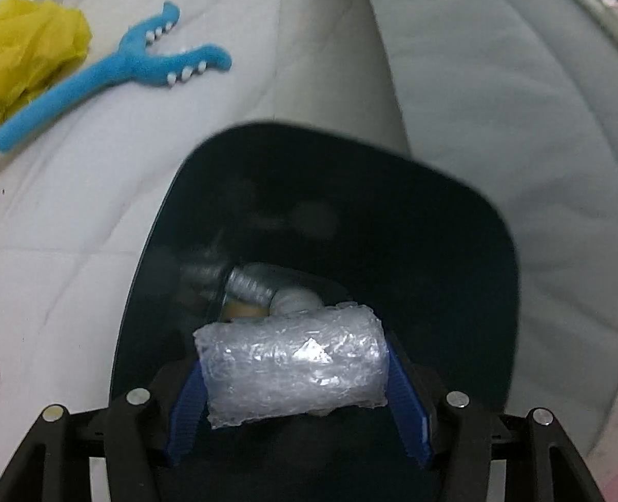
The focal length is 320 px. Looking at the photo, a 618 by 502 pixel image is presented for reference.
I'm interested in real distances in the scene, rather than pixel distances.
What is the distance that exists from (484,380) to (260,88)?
54.5cm

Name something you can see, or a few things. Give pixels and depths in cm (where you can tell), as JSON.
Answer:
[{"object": "dark teal trash bin", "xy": [480, 249], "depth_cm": 20.4}, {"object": "crumpled yellow plastic bag", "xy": [16, 54]}, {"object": "white marble floor", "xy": [95, 223], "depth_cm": 39.6}, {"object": "bed", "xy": [506, 95], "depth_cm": 17.4}]

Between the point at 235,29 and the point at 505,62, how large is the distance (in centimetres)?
58.5

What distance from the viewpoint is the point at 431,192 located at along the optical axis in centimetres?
20.1

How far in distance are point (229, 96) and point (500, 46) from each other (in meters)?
0.45

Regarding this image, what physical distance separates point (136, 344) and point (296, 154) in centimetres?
14.2

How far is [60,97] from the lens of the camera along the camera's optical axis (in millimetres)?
382

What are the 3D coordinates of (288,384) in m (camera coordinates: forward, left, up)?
(0.092, 0.006, -0.042)

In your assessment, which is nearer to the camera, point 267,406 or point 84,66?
point 267,406

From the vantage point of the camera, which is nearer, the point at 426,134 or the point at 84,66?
the point at 426,134

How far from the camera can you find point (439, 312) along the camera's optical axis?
0.26m

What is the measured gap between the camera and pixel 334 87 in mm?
543

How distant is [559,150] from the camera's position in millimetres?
140

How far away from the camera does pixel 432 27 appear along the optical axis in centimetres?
24.9

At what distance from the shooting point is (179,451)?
0.06 metres

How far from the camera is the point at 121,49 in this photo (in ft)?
1.41

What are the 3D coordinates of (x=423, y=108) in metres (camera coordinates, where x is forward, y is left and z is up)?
(0.282, -0.116, 0.143)
